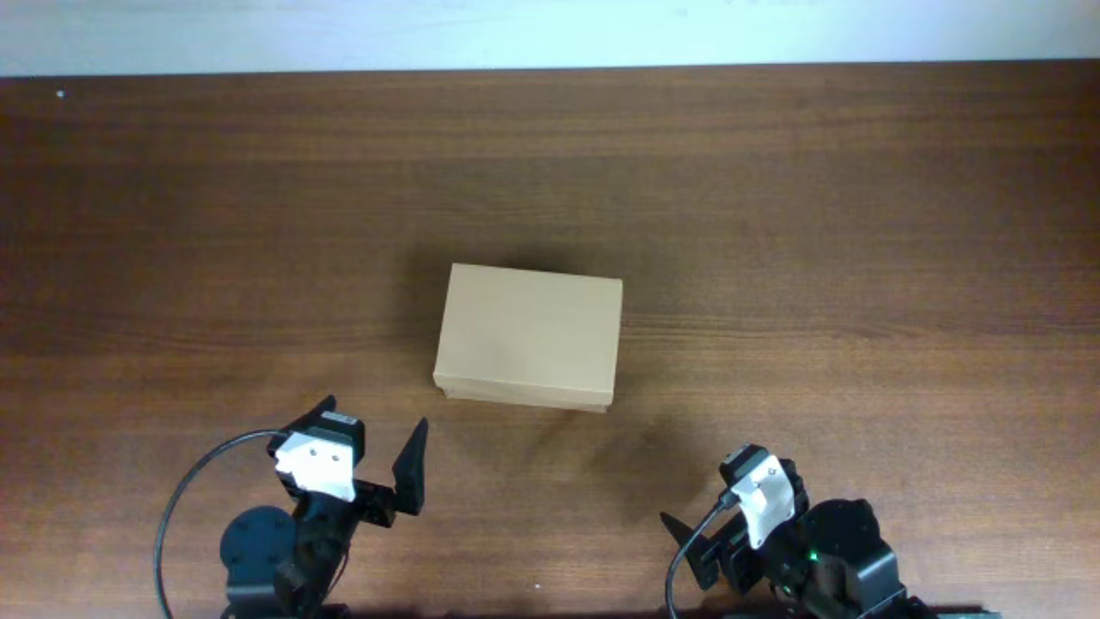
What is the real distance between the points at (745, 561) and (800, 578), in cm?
5.4
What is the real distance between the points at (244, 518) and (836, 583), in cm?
46.4
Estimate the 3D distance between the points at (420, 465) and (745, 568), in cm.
31.7
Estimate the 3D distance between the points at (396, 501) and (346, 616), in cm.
10.9
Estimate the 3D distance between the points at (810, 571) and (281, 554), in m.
0.42
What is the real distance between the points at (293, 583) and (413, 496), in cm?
13.6
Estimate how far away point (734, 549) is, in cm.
70.2
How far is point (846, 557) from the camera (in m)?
0.59
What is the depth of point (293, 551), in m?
0.59
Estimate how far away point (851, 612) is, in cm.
61.0
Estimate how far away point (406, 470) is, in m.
0.70
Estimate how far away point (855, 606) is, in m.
0.61
